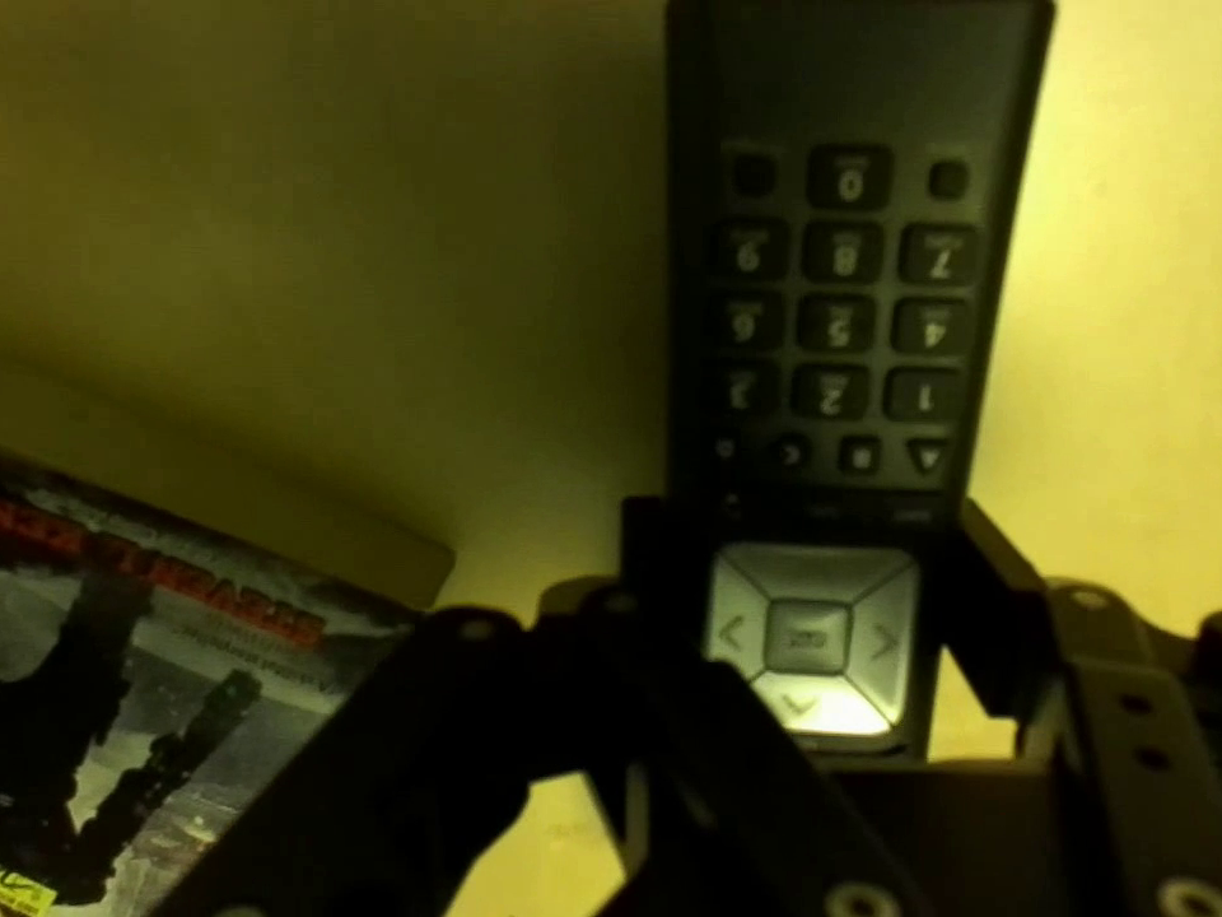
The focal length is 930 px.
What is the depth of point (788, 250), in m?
0.125
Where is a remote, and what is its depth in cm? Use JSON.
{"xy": [853, 103], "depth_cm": 11.8}
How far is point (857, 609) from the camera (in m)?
0.142
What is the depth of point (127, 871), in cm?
20.7
